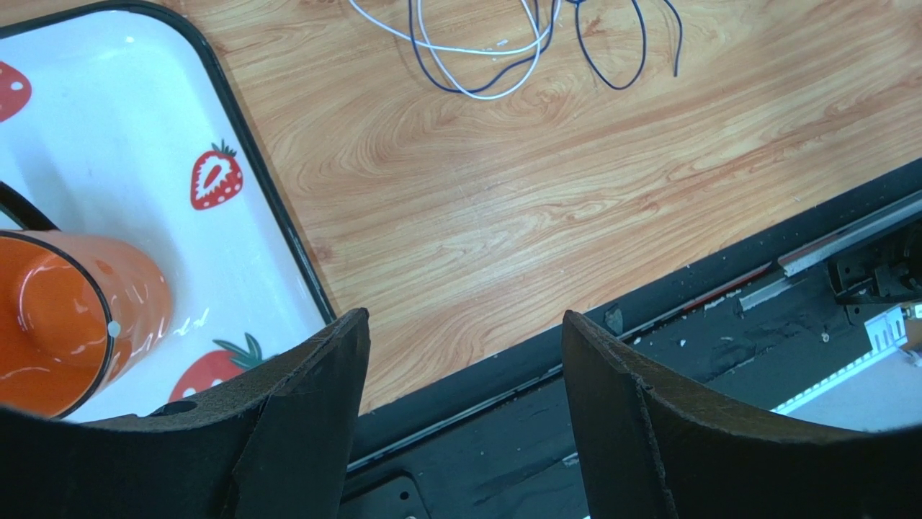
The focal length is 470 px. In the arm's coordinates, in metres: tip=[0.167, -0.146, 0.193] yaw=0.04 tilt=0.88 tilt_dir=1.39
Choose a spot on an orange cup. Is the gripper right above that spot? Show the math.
Orange cup: pixel (65, 325)
Going straight down, the gripper lands at: (400, 283)
Error right in the picture ≈ -0.197 m
Error up in the picture ≈ -0.022 m
Picture right, in the arm's axes = (cos(yaw), sin(yaw)) = (cos(0.04), sin(0.04)) = (0.999, 0.040)
Picture up, in the arm's axes = (-sin(yaw), cos(yaw)) = (-0.040, 0.999)
Move = error right * picture right + error up * picture up = -0.197 * (0.999, 0.040) + (-0.022) * (-0.040, 0.999) = (-0.196, -0.030) m
Target = tip + move = (0.167, -0.146) + (-0.196, -0.030) = (-0.029, -0.176) m
Distance to move = sqrt((-0.196)^2 + (-0.030)^2) = 0.198 m
Lined up (within 0.02 m)? 0.198 >= 0.02, so no
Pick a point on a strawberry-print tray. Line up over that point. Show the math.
Strawberry-print tray: pixel (130, 162)
Going straight down, the gripper lands at: (400, 283)
Error right in the picture ≈ -0.163 m
Error up in the picture ≈ 0.076 m
Picture right, in the arm's axes = (cos(yaw), sin(yaw)) = (cos(0.04), sin(0.04)) = (0.999, 0.040)
Picture up, in the arm's axes = (-sin(yaw), cos(yaw)) = (-0.040, 0.999)
Move = error right * picture right + error up * picture up = -0.163 * (0.999, 0.040) + 0.076 * (-0.040, 0.999) = (-0.166, 0.069) m
Target = tip + move = (0.167, -0.146) + (-0.166, 0.069) = (0.001, -0.077) m
Distance to move = sqrt((-0.166)^2 + 0.069^2) = 0.180 m
Already lined up (within 0.02 m)? 0.180 >= 0.02, so no
